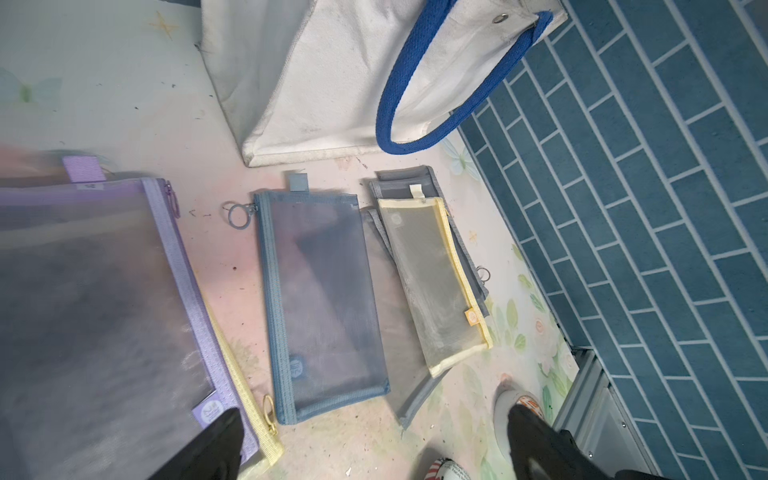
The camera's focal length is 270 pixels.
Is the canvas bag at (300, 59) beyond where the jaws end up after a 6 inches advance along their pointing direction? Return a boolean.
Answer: True
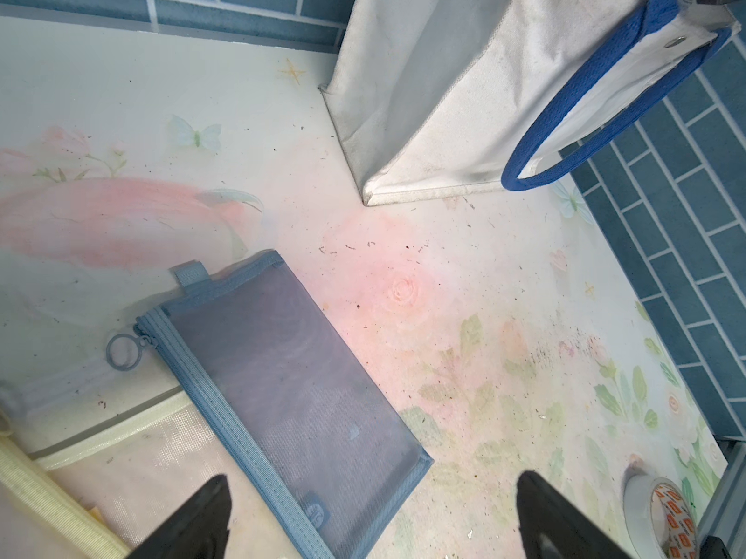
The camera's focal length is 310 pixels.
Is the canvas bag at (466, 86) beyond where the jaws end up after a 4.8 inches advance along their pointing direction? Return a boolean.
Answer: True
